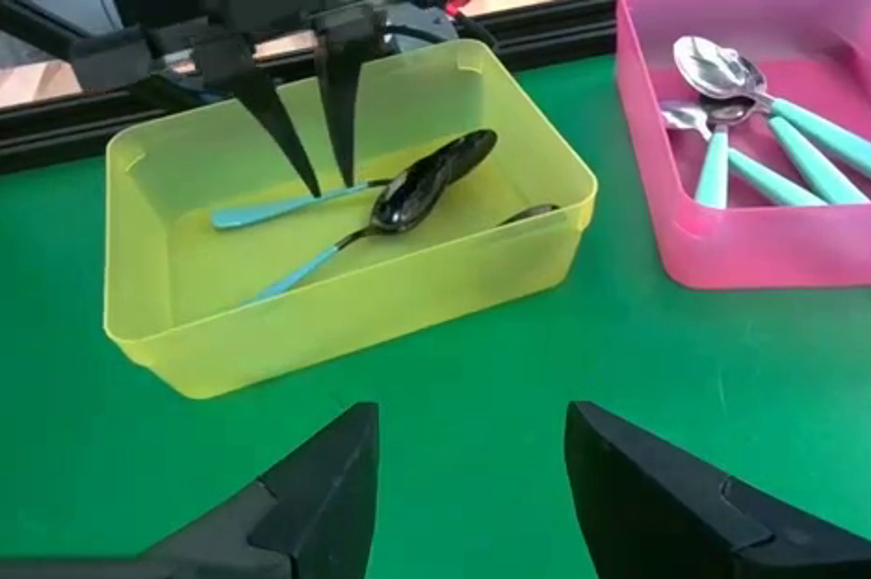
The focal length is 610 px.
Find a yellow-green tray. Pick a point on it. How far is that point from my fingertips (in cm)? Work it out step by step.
Where the fingertips would meet: pixel (487, 432), depth ≈ 10.9 cm
Yellow-green tray: pixel (156, 295), depth ≈ 35.4 cm
Forward = object depth - fingertip depth = 35.4 - 10.9 = 24.5 cm
Right of the fingertips ≈ -17.0 cm
Down from the fingertips ≈ -3.8 cm
Distance = √(forward² + right² + down²) = √(24.5² + (-17.0)² + (-3.8)²) = 30.1 cm
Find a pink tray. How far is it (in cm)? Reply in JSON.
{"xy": [821, 242], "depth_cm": 30.1}
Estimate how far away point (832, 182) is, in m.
0.363
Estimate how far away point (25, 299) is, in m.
0.391
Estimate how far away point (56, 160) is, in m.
0.480
